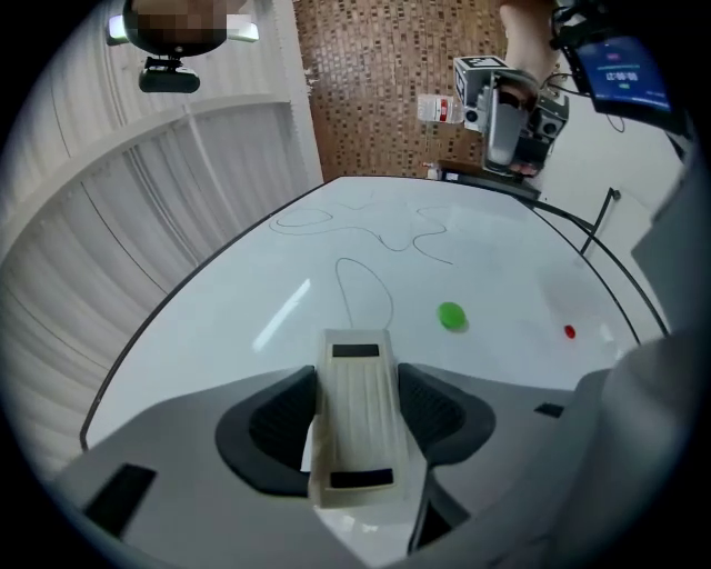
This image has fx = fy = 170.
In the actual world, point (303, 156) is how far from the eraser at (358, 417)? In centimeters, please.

Best guess: 259.4 centimeters.

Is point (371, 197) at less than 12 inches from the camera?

no

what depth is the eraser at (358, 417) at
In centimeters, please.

The camera is 7.7 centimeters from the eraser at (358, 417).

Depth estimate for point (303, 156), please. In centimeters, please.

Around 188.0 centimeters.

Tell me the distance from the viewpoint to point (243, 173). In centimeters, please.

Estimated at 140.8 centimeters.

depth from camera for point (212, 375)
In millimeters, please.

The depth is 139 millimeters.

